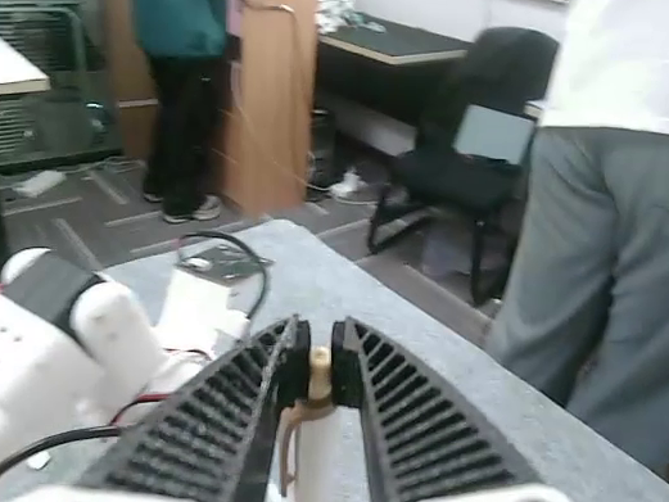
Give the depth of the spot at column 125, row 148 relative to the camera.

8.5 ft

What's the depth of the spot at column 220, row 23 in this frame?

6.4 ft

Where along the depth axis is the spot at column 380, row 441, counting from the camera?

0.3 ft

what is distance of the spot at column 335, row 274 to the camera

2.5 ft

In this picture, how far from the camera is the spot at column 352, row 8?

8.9 ft

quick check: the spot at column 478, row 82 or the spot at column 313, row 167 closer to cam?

the spot at column 478, row 82

